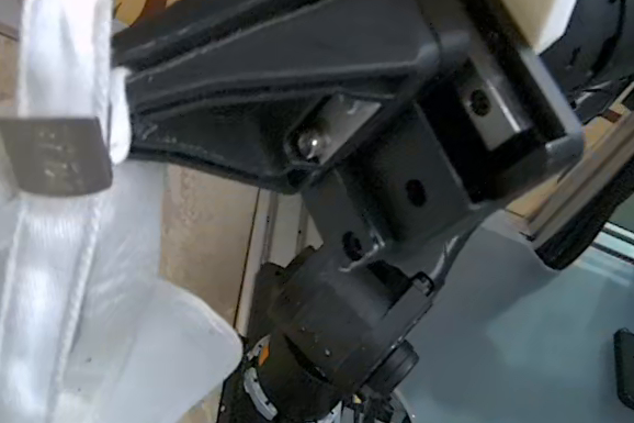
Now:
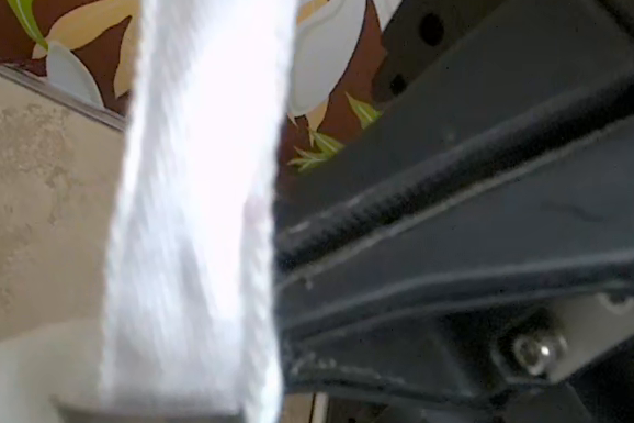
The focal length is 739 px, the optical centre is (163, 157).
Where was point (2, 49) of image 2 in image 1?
out of view
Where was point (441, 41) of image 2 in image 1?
out of view
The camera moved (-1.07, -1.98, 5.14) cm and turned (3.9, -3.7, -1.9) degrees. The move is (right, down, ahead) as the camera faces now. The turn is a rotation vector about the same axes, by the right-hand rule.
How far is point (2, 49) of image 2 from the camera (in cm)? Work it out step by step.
Same point in image 1: out of view, so can't triangulate
Depth ≈ 75.5 cm
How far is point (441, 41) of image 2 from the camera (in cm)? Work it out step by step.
Same point in image 1: out of view, so can't triangulate
Depth ≈ 14.4 cm
